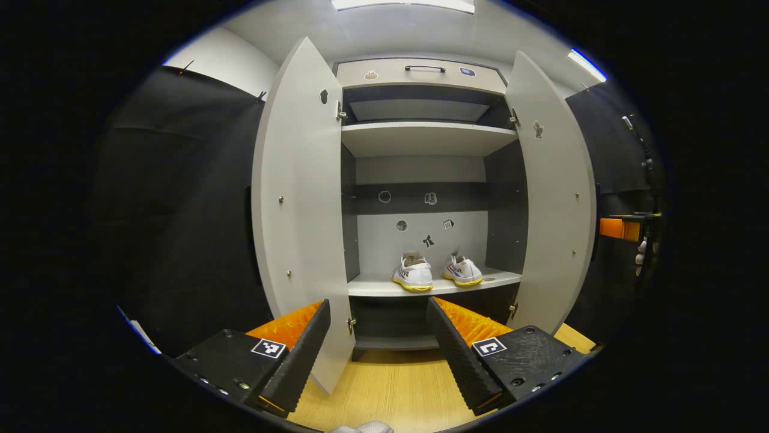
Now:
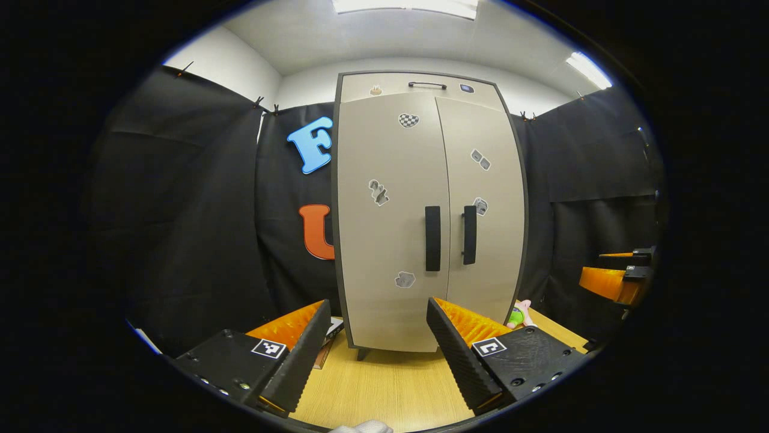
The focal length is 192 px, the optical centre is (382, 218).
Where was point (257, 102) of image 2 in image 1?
[259, 97]
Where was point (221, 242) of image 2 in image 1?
[219, 236]
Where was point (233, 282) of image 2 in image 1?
[232, 278]
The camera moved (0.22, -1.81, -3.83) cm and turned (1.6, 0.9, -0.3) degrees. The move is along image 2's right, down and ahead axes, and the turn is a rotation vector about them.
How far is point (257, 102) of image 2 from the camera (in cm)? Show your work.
Same point in image 1: (259, 97)
Lens distortion: too large to triangulate
Depth ≈ 82.2 cm
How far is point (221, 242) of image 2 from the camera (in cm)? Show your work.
Same point in image 1: (219, 236)
Lens distortion: too large to triangulate
Depth ≈ 69.3 cm
